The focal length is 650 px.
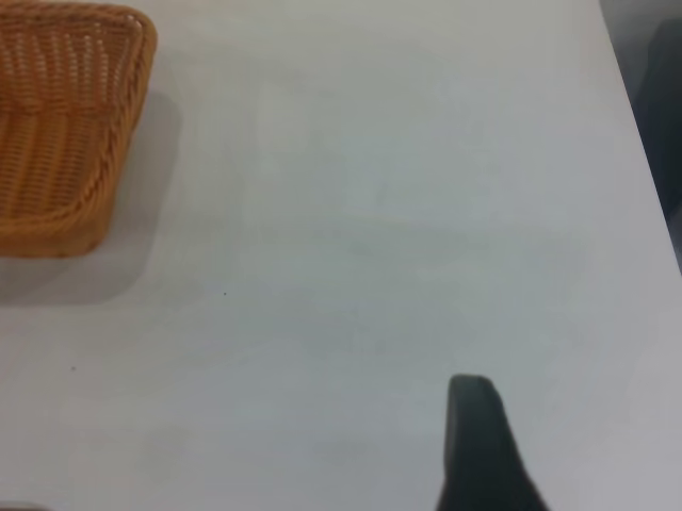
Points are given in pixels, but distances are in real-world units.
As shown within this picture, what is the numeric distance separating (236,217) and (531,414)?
25.3 centimetres

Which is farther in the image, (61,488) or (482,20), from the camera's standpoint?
(482,20)

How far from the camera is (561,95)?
58.3cm

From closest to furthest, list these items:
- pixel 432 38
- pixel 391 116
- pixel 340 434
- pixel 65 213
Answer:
pixel 65 213 < pixel 340 434 < pixel 391 116 < pixel 432 38

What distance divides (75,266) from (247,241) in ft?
0.400

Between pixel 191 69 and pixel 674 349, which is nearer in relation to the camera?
pixel 674 349

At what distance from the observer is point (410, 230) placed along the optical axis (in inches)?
19.63

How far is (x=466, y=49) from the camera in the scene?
0.604 meters

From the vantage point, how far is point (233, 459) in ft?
1.323

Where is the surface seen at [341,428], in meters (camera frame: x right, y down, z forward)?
(0.004, 0.108, 0.418)

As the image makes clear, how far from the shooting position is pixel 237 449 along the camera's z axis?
0.406m

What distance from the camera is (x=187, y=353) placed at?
43.5 centimetres

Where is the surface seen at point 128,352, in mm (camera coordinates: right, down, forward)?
(-138, 62, 433)

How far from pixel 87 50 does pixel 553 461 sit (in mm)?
434

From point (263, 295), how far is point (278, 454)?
112mm

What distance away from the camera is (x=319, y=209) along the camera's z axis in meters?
0.503

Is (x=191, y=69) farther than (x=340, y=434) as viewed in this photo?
Yes

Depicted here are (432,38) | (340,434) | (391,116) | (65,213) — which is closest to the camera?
(65,213)

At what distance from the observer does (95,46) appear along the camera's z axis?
479 millimetres

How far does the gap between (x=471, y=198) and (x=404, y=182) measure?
5.5cm

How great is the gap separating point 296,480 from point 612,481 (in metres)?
0.199

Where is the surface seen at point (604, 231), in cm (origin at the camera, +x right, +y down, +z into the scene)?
(21.0, -2.3, 51.1)

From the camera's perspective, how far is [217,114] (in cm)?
54.4
